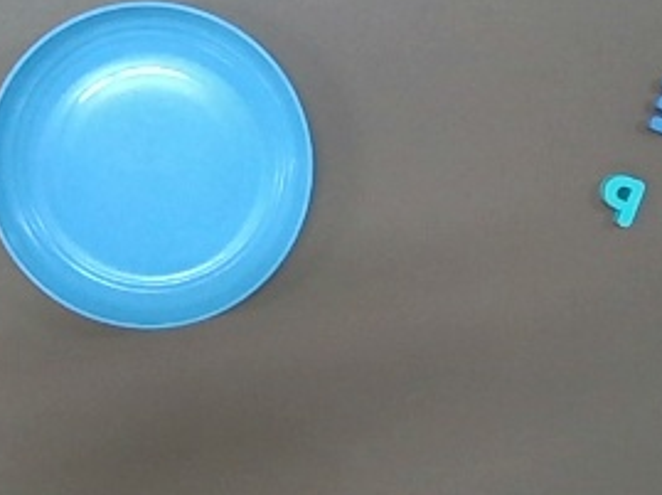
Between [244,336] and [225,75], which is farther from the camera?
[244,336]

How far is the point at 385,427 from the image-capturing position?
64.1 cm

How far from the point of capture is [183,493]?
0.63 m

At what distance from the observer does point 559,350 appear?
25.54 inches

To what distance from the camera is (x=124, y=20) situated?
0.55 metres

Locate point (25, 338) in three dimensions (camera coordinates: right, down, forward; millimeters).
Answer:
(-194, 58, 596)

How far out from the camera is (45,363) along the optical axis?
0.60m

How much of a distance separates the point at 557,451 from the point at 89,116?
0.38 m

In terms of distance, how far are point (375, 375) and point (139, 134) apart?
0.718 feet

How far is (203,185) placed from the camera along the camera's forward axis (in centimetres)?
58.5

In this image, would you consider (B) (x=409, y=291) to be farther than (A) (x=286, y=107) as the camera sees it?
Yes

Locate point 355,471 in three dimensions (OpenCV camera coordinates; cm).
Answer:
(1.5, 14.7, 64.4)

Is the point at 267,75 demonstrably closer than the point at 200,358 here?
Yes

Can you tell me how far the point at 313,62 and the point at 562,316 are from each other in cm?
23.3

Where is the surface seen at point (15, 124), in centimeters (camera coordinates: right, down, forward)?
(-18.9, -7.4, 55.5)

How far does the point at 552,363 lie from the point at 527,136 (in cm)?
15.1

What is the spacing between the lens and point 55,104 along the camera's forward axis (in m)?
0.56

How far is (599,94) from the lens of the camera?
620 millimetres

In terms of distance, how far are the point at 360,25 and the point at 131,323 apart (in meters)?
0.23

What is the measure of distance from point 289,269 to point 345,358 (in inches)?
2.75

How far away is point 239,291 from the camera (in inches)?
23.08
